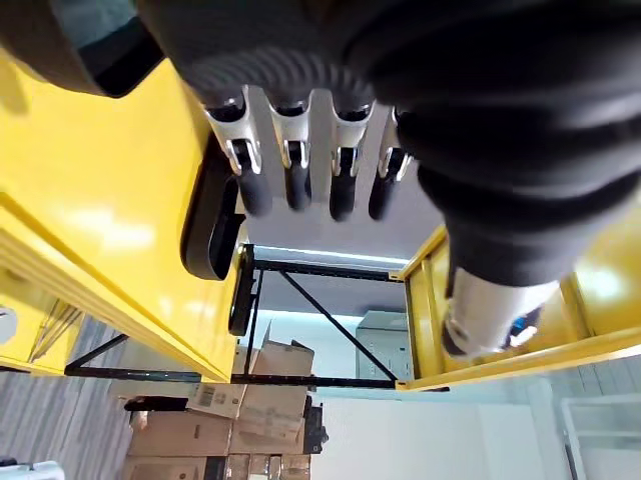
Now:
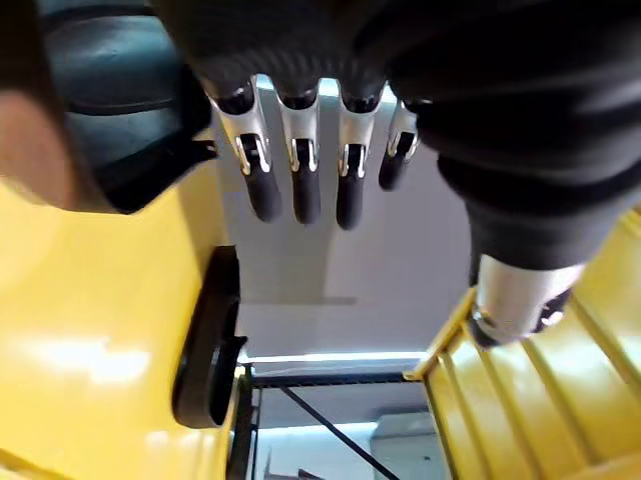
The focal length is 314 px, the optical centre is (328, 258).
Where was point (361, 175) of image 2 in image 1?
moved
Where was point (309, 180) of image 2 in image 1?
moved
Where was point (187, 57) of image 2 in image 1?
on the gripper
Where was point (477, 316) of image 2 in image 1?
on the gripper
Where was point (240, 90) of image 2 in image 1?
on the gripper
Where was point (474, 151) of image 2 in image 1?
on the gripper
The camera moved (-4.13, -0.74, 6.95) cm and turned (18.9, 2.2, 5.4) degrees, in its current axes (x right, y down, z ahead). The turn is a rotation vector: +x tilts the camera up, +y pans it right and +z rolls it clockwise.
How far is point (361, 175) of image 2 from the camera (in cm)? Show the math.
Match in image 1: it moved, so can't triangulate
Estimated depth ≈ 15.9 cm
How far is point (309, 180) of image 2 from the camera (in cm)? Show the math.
Match in image 1: it moved, so can't triangulate
Estimated depth ≈ 16.1 cm
